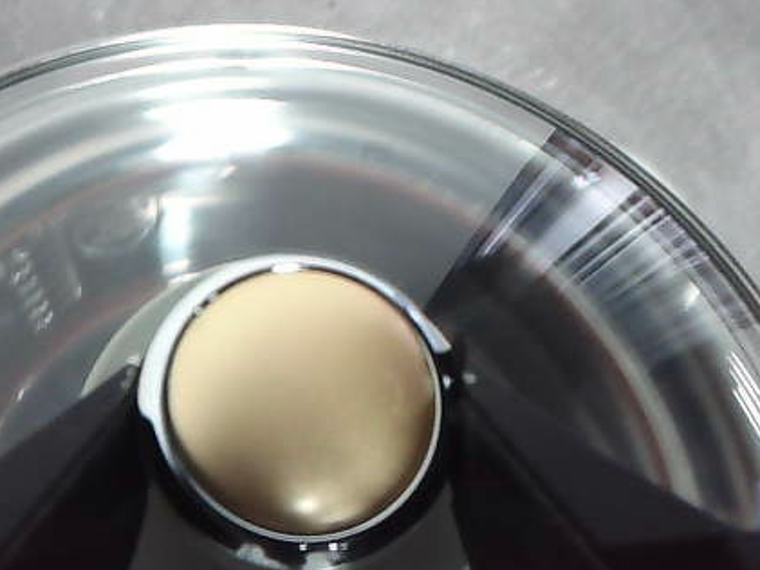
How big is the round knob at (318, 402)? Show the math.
Physical size ~ 3.6 cm
Edge pixels: (166, 402), (437, 402)
Apparent size = 437 - 166 = 271 px
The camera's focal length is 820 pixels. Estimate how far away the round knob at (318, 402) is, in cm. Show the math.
Distance = focal length * physical size / apparent size = 820 * 3.6 / 271 = 10.9 cm
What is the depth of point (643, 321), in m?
0.191
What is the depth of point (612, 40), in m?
0.444
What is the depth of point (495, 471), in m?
0.098
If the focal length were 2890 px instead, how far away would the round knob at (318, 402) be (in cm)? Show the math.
Distance = focal length * physical size / apparent size = 2890 * 3.6 / 271 = 38.4 cm
